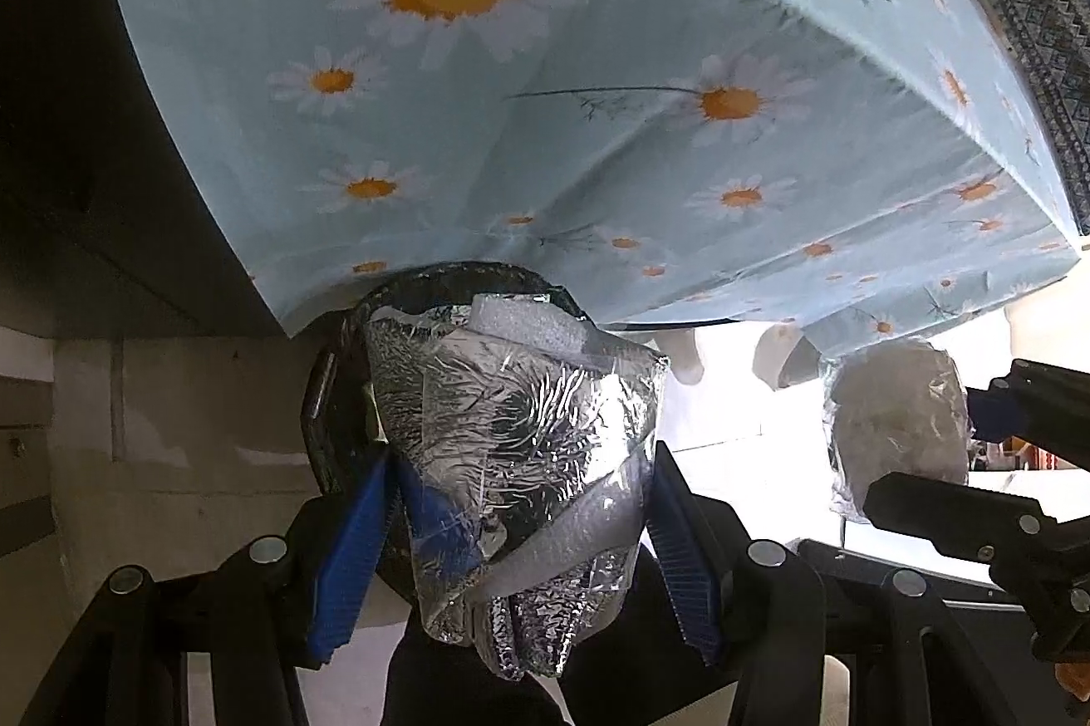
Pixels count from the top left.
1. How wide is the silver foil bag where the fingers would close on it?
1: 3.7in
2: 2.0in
2
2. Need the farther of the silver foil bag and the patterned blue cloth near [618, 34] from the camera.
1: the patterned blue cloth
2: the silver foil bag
1
